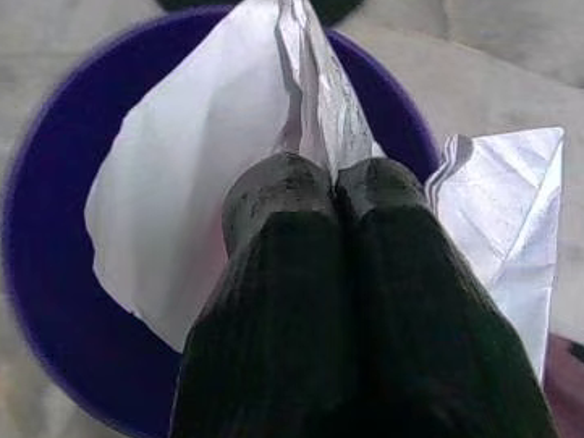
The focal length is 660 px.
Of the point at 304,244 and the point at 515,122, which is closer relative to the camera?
the point at 304,244

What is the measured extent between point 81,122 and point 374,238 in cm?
38.3

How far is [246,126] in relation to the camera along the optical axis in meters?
0.125

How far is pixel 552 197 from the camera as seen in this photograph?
13.6 cm

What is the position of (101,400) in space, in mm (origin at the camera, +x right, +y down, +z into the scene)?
(-105, 99, 368)

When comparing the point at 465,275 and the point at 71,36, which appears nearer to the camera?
the point at 465,275

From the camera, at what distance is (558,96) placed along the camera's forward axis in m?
0.693

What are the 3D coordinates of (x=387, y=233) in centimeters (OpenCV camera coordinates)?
(1.0, 0.2, 7.2)

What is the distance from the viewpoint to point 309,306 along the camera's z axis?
6.2 cm

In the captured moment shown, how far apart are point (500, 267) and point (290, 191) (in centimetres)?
6.4

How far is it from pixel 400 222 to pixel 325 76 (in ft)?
0.171

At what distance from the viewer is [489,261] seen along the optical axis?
0.419 ft

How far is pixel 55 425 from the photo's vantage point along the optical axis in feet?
2.152

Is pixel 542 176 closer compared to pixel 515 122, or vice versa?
pixel 542 176

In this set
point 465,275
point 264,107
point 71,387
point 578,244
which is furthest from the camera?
point 578,244

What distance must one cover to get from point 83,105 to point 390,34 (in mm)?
402

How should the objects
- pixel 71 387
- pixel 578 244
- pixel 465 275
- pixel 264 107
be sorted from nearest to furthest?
pixel 465 275 → pixel 264 107 → pixel 71 387 → pixel 578 244

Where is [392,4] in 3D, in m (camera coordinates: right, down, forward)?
(0.112, -0.238, 0.711)

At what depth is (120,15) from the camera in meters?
0.729

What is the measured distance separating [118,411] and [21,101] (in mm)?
471

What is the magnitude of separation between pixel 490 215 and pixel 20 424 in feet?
2.107

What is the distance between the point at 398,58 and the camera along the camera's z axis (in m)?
0.701

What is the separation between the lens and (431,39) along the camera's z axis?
2.309ft
